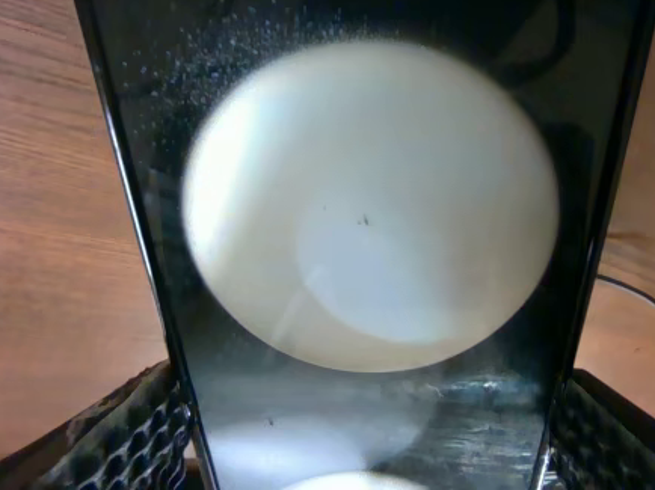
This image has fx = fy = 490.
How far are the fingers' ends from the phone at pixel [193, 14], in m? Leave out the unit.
0.072
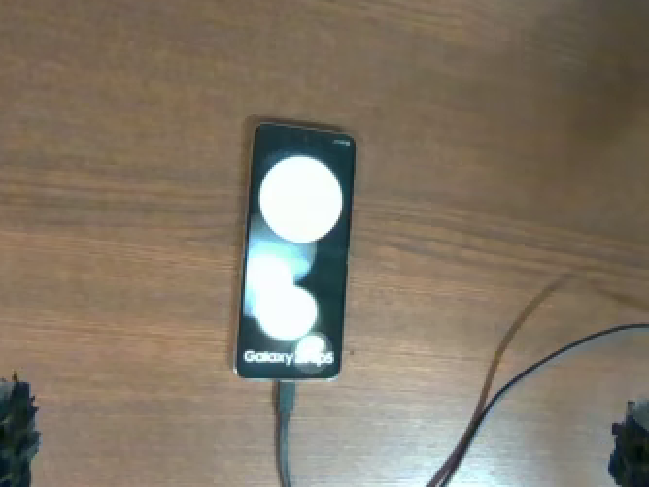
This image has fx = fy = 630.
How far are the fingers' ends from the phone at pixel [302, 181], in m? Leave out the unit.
0.329
